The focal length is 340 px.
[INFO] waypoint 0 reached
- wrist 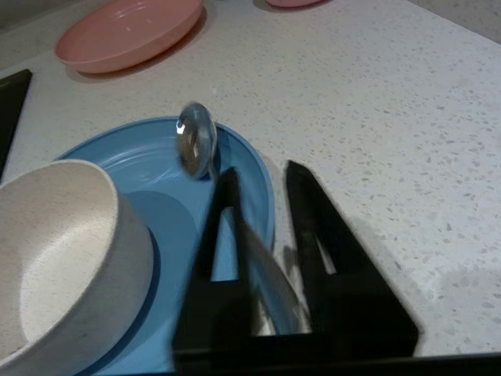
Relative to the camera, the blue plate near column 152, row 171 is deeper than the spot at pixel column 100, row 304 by one hundred five millimetres.
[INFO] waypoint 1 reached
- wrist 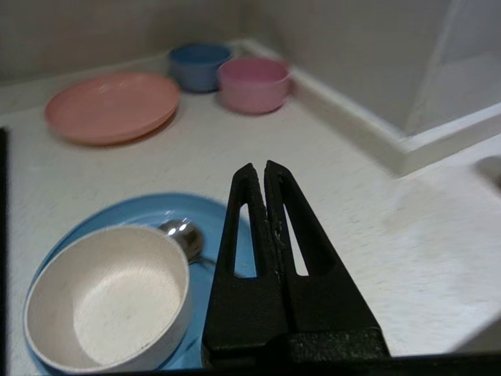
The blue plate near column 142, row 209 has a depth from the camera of three hundred sixty-four millimetres.
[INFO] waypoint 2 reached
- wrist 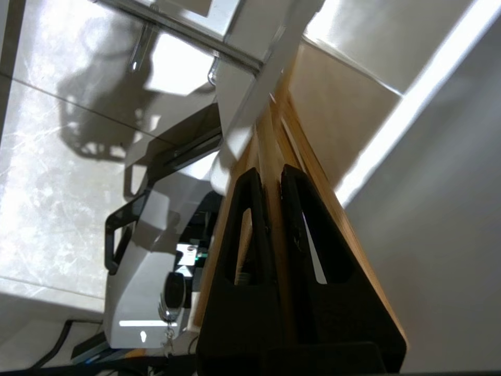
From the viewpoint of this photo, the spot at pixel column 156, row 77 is six hundred ninety-seven millimetres away.
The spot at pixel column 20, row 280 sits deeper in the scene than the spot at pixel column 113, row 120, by two hundred twenty-seven millimetres.
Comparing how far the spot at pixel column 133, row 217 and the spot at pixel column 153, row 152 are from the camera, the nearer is the spot at pixel column 133, row 217.
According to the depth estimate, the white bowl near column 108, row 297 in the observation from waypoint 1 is two hundred ninety millimetres from the camera.
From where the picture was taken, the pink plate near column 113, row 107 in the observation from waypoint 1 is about five hundred fifty-six millimetres away.
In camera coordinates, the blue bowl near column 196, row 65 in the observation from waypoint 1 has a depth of five hundred eighty-five millimetres.
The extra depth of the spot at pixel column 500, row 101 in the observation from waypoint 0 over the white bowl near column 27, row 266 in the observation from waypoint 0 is thirty-nine millimetres.
